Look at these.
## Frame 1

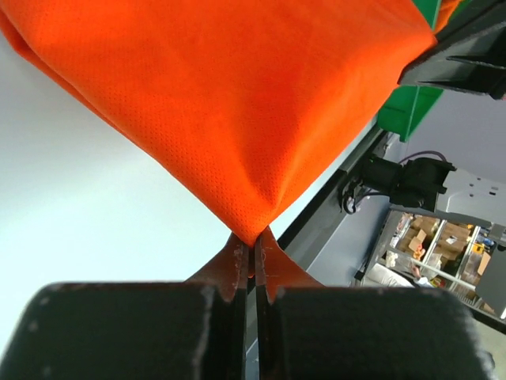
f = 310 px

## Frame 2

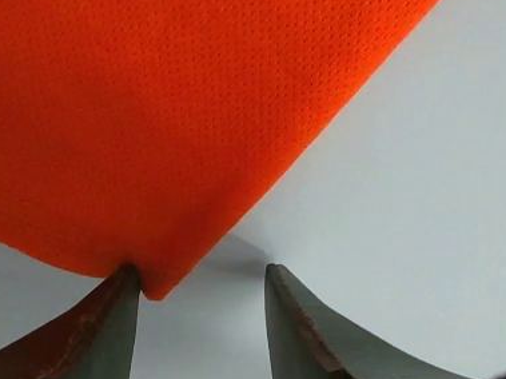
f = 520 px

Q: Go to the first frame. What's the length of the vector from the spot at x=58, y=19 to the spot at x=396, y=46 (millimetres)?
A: 192mm.
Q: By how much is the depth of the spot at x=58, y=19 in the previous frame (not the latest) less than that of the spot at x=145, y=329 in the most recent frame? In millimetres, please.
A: 38mm.
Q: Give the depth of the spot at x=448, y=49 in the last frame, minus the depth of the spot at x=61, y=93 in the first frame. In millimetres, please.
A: -41mm.
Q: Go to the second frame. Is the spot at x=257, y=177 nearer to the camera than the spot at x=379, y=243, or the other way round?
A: The spot at x=257, y=177.
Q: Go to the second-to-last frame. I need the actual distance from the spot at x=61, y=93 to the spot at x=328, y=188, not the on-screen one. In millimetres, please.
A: 427mm.
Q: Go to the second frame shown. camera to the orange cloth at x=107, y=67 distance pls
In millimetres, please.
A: 112mm.
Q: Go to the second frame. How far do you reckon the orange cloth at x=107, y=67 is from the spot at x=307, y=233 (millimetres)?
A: 70mm.
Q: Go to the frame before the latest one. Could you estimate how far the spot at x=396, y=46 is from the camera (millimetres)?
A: 202mm.
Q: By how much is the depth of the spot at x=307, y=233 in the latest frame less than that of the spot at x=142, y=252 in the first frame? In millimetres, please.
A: 104mm.
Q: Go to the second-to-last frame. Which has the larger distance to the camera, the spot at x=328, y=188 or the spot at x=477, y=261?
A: The spot at x=477, y=261.
